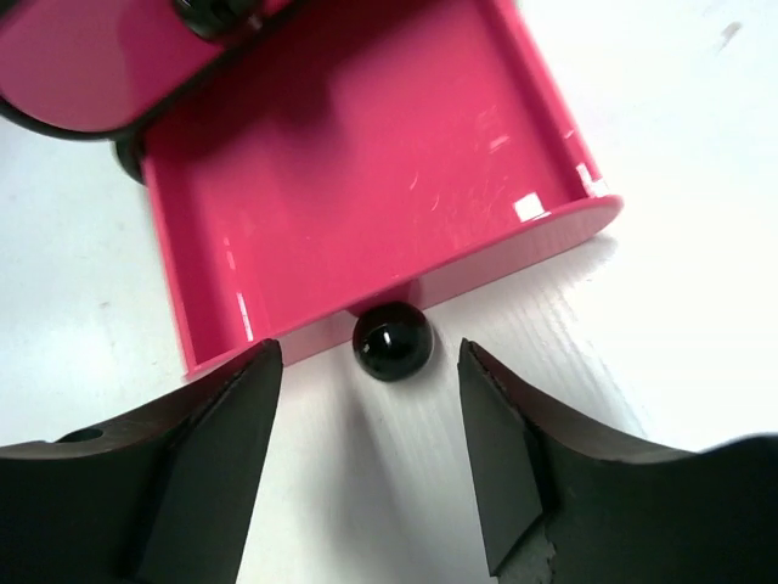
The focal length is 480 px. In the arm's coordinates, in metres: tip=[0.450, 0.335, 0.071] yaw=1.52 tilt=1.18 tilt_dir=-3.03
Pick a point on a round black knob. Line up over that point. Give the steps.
Round black knob: pixel (392, 341)
Going straight down, the gripper lands at: (393, 361)
Error right in the picture ≈ 0.001 m
Error up in the picture ≈ 0.006 m
Picture right, in the arm's axes = (cos(yaw), sin(yaw)) = (cos(1.52), sin(1.52)) = (0.051, 0.999)
Picture up, in the arm's axes = (-sin(yaw), cos(yaw)) = (-0.999, 0.051)
Move = error right × picture right + error up × picture up = 0.001 × (0.051, 0.999) + 0.006 × (-0.999, 0.051) = (-0.006, 0.001) m
Goal = tip + move = (0.450, 0.335) + (-0.006, 0.001) = (0.444, 0.336) m
Length of the move = √((-0.006)² + 0.001²) = 0.006 m
Lined up to begin with (within 0.02 m)? 0.006 < 0.02, so yes
